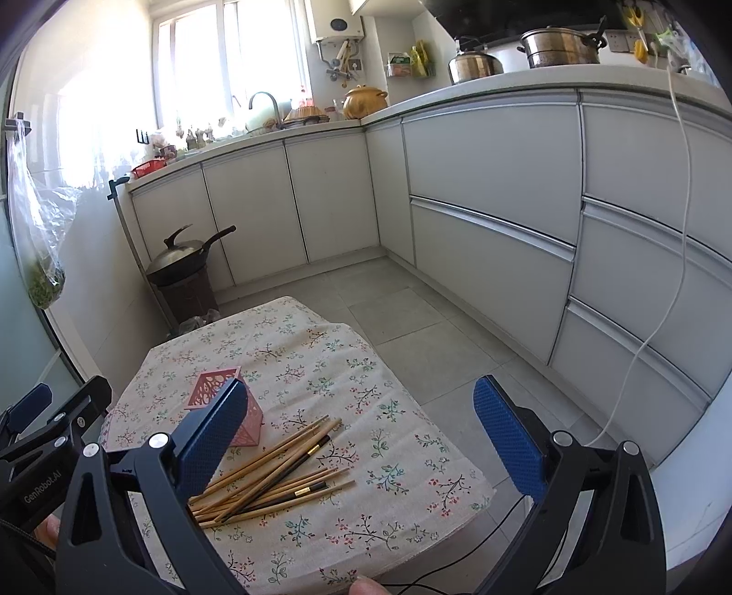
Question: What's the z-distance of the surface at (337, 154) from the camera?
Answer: 123.8 centimeters.

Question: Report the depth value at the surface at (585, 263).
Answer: 43.3 centimeters from the camera.

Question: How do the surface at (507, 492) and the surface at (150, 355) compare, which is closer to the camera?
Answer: Closer: the surface at (507, 492)

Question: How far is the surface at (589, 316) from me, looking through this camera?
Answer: 45.3 centimeters or so.

